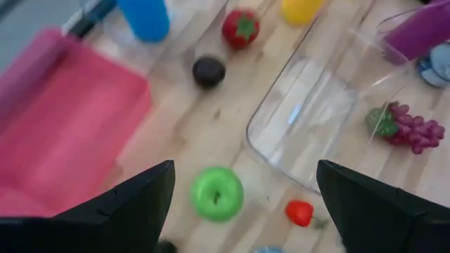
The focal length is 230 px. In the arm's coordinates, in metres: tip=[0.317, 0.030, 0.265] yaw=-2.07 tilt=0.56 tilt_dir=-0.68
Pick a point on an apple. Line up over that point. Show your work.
Apple: pixel (216, 193)
Going straight down, the gripper lands at: (217, 173)
Error right in the picture ~ -0.003 m
Error up in the picture ~ -0.028 m
Picture right, in the arm's axes = (cos(yaw), sin(yaw)) = (cos(-2.07), sin(-2.07)) = (-0.479, -0.878)
Picture up, in the arm's axes = (-sin(yaw), cos(yaw)) = (0.878, -0.479)
Move = error right * picture right + error up * picture up = -0.003 * (-0.479, -0.878) + (-0.028) * (0.878, -0.479) = (-0.023, 0.016) m
Goal = tip + move = (0.317, 0.030) + (-0.023, 0.016) = (0.294, 0.046) m
Length of the move = sqrt((-0.023)**2 + 0.016**2) = 0.028 m
Lined up to begin with (within 0.02 m)? 0.028 >= 0.02, so no
